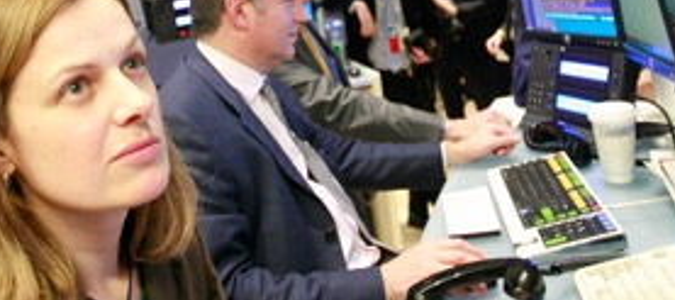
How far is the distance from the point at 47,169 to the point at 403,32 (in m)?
4.97

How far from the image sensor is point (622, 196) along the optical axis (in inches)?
65.5

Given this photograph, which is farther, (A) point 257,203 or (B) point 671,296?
(A) point 257,203

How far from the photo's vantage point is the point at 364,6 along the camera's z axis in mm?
5727

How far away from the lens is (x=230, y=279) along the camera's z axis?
1617 mm

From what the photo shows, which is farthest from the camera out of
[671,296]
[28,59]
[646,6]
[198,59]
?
[198,59]

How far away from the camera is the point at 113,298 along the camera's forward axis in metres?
1.12

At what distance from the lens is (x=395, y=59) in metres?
5.81

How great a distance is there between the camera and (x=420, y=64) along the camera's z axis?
626 cm

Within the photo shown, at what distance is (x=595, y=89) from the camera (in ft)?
6.89

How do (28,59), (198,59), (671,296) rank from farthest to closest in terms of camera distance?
(198,59)
(671,296)
(28,59)

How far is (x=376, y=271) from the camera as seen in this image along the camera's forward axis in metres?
1.49

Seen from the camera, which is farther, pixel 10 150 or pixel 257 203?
pixel 257 203

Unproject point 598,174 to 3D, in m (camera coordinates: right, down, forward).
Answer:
(0.58, 0.05, 1.83)

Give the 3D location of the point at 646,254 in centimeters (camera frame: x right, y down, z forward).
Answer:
(47, 16, 124)

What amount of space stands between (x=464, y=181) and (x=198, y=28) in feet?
2.62

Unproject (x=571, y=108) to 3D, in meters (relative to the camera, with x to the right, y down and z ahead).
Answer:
(0.62, -0.11, 2.19)

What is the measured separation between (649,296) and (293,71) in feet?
6.10

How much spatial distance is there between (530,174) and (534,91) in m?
0.65

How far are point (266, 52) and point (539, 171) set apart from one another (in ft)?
2.56

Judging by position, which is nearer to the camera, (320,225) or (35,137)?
(35,137)

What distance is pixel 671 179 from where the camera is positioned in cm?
152

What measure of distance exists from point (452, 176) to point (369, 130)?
722 mm
